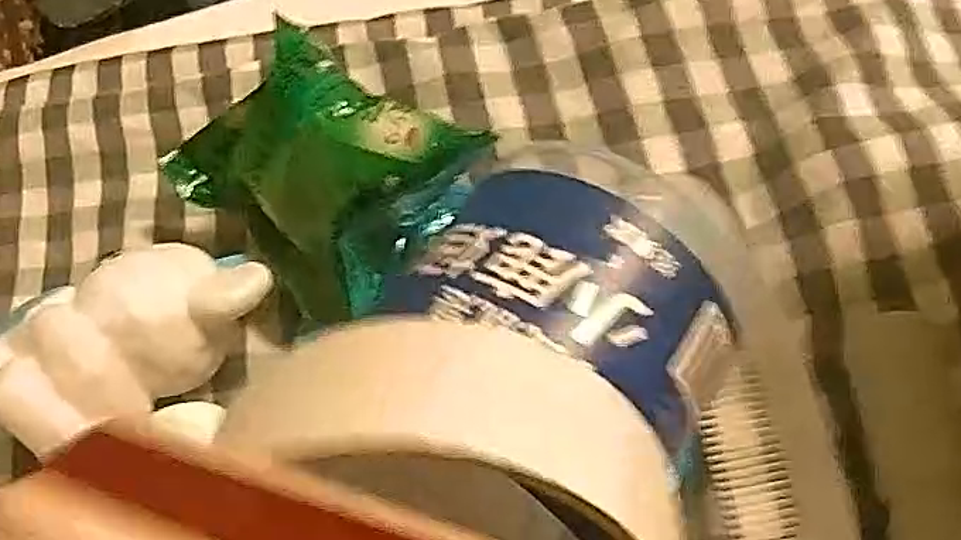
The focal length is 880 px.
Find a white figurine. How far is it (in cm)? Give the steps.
Location: (153, 317)
Edge pixels: (91, 272), (160, 399)
Apparent span = sqrt((160 - 91)^2 + (399 - 272)^2) = 145 px
Physical span: about 3.4 cm
Distance from the camera = focal length * physical span / apparent span = 880 * 3.4 / 145 = 20.6 cm
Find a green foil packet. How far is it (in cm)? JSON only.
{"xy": [334, 170], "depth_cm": 19.6}
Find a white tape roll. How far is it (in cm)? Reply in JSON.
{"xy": [499, 400], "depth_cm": 12.1}
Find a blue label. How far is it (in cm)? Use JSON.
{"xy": [554, 260], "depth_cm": 14.0}
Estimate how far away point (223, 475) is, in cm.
9.7
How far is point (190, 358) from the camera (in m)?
0.20
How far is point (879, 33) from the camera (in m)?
0.22
